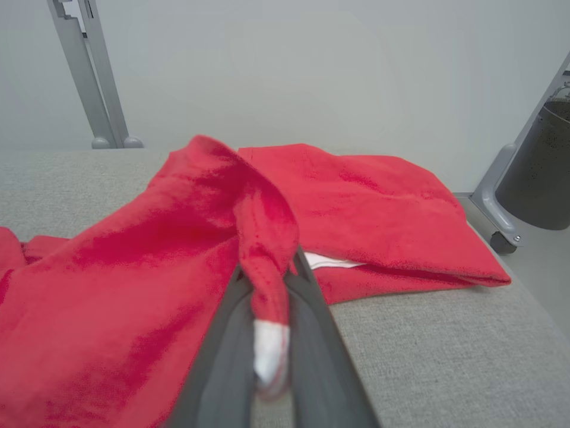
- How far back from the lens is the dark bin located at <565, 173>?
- 35.0 in from the camera.
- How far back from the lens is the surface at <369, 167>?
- 11.9 in from the camera.
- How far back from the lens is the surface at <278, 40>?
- 22.3 in from the camera.
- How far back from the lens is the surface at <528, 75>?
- 28.0 in from the camera.
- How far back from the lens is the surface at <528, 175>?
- 37.9 in from the camera.
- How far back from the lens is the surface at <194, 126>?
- 25.4 in from the camera.
